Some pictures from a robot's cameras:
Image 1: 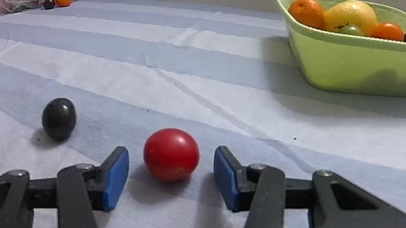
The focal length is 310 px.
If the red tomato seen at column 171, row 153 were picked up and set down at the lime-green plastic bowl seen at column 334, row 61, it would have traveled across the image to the right.
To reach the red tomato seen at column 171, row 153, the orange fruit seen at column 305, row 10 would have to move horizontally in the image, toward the left.
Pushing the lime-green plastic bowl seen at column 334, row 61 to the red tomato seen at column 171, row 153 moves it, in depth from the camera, closer
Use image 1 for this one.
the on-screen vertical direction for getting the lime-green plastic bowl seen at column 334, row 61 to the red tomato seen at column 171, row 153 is down
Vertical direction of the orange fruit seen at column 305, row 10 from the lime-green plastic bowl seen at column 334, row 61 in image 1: up
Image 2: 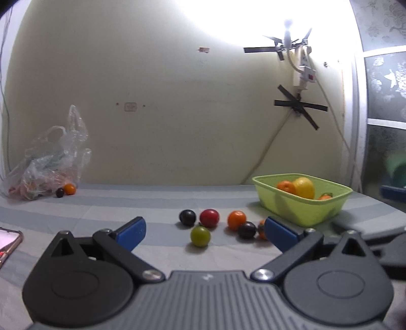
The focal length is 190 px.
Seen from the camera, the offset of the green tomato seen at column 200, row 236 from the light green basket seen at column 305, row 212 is 15.8 centimeters left, 1.8 centimeters down and 3.5 centimeters back.
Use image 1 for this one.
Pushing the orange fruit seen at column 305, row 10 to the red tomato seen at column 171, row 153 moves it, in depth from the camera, closer
